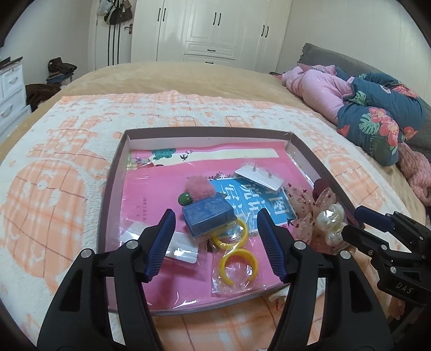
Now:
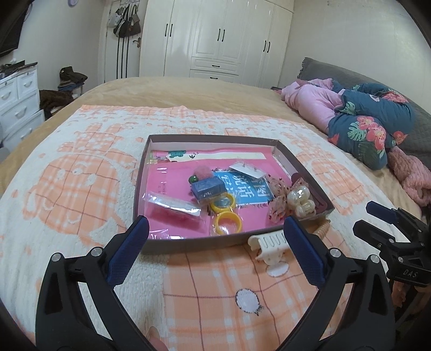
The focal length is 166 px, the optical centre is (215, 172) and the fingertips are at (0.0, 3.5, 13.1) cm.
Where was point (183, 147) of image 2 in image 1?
[172, 144]
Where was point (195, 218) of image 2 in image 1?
[190, 265]
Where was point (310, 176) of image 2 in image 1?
[336, 183]
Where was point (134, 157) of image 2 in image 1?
[107, 161]
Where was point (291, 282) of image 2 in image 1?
[315, 328]
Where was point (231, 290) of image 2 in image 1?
out of view
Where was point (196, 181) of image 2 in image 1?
[189, 202]
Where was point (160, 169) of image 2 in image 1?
[140, 178]
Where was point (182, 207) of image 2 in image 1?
[169, 248]
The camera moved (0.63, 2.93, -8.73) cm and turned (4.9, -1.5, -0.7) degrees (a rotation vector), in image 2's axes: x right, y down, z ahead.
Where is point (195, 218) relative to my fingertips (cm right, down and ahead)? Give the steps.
Same point in image 1: (190, 265)
Lens distortion: too large to triangulate
Depth by eye ≈ 20.6 cm
Right of the camera ≈ -2.5 cm
Down from the camera ≈ 5.9 cm
Offset = (right, down, depth) − fingertips = (-2.5, 5.9, 20.6) − (0.0, 3.5, 13.1) = (-2.5, 2.4, 7.5) cm
Between the fingers? no
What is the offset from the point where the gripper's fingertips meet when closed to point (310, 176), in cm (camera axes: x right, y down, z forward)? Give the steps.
Same point in image 1: (336, 183)
Lens distortion: too large to triangulate
Depth by eye ≈ 28.9 cm
Right of the camera ≈ 18.8 cm
Down from the camera ≈ 0.9 cm
Offset = (right, down, depth) − fingertips = (18.8, 0.9, 28.9) − (0.0, 3.5, 13.1) = (18.8, -2.6, 15.8) cm
Between the fingers? no
